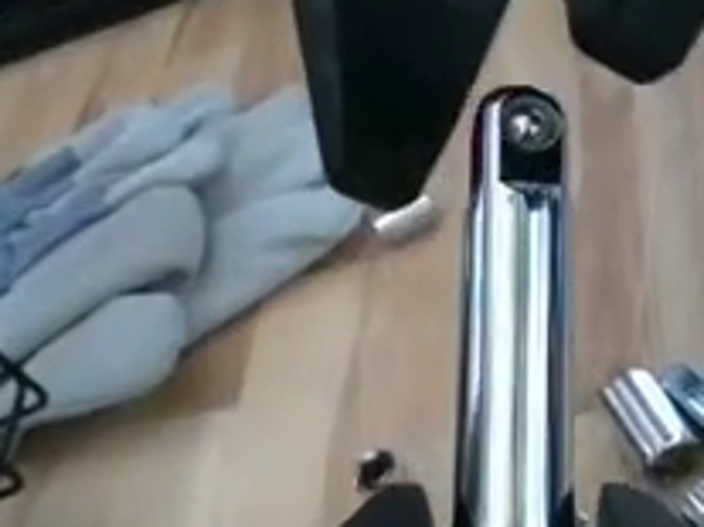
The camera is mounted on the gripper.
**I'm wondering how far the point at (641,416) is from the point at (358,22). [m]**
0.155 m

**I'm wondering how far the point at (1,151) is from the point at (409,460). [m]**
0.329 m

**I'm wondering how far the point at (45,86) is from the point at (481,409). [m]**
0.518 m

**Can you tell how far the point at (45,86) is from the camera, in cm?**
58.6 cm

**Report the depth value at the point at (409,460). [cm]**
31.0 cm

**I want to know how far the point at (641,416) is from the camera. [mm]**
270 mm

